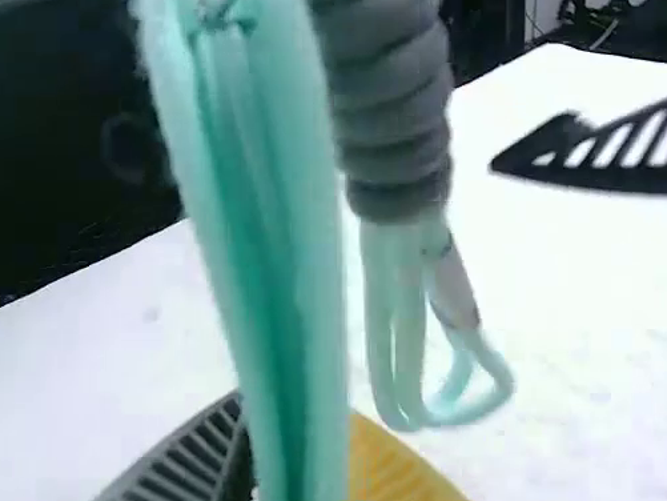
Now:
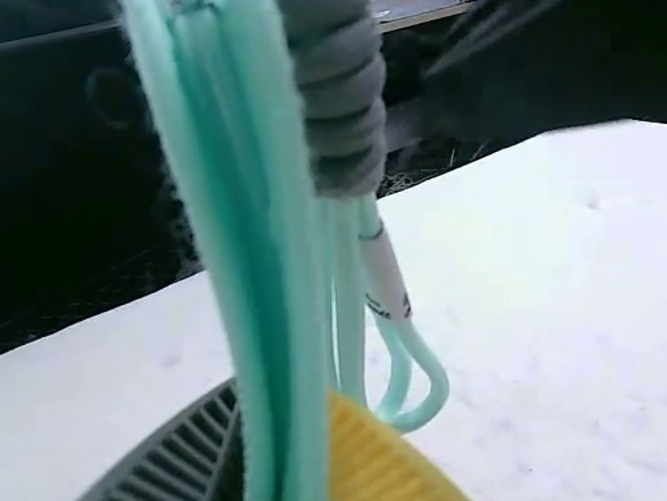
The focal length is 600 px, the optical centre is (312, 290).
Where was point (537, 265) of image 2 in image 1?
[468, 198]
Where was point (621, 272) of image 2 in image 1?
[542, 199]
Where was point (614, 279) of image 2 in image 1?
[536, 206]
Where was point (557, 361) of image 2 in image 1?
[487, 290]
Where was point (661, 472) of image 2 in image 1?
[573, 381]
